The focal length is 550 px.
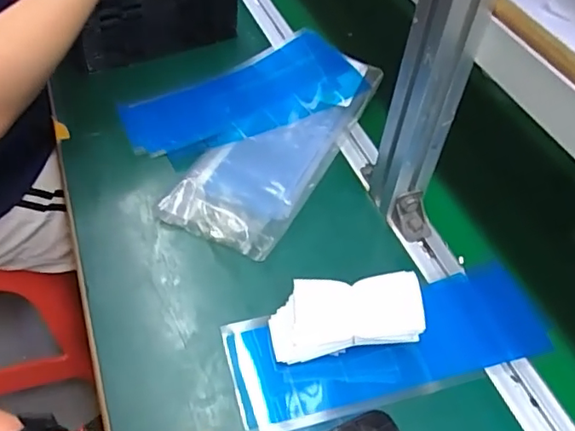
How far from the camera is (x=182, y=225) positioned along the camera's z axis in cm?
52.7

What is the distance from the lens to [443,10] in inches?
15.67

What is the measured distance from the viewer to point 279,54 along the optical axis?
69.4 centimetres

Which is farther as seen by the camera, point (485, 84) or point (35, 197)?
point (35, 197)

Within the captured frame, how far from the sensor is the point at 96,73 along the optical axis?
67.8 cm

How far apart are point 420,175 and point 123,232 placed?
11.28 inches

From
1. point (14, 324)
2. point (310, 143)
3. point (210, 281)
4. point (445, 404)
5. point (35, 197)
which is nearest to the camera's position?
point (445, 404)

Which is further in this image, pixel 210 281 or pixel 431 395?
pixel 210 281

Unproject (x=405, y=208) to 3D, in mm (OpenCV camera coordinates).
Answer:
(116, -7, 542)

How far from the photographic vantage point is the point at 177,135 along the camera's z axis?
23.96 inches

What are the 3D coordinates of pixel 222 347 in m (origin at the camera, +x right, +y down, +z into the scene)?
(-0.054, 0.110, 0.451)

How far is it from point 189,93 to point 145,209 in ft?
0.63

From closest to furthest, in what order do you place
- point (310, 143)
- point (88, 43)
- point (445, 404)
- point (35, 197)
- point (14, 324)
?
point (445, 404) < point (310, 143) < point (88, 43) < point (35, 197) < point (14, 324)

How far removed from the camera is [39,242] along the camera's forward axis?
0.75m

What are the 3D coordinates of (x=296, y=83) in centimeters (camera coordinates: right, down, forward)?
(1.0, -16.2, 67.0)

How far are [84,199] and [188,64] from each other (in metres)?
0.26

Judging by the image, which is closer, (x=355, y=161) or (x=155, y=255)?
(x=155, y=255)

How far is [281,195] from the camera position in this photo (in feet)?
1.78

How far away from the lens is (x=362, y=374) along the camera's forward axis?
18.80 inches

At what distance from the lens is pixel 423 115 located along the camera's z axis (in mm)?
460

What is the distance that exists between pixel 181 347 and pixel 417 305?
0.19 metres

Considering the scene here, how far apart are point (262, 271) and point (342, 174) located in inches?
6.01

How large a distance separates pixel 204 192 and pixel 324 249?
0.432ft
